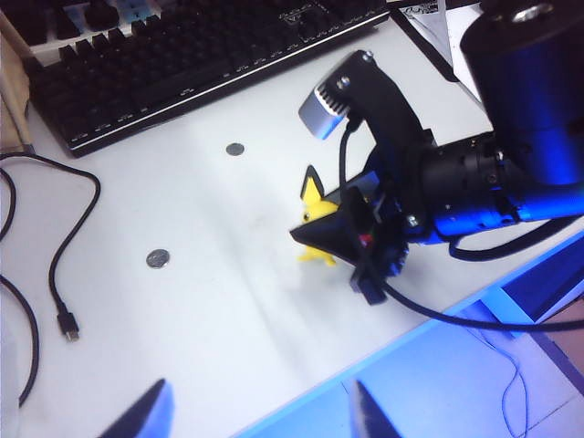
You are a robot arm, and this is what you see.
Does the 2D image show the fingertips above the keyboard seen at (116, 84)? No.
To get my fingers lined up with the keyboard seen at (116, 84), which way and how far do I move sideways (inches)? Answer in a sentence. Laterally, the keyboard seen at (116, 84) lies away from the gripper tips by 7.2 in to the left.
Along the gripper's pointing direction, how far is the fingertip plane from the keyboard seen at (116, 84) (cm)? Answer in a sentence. The forward offset of the keyboard seen at (116, 84) from the gripper's fingertips along the gripper's axis is 37.5 cm.
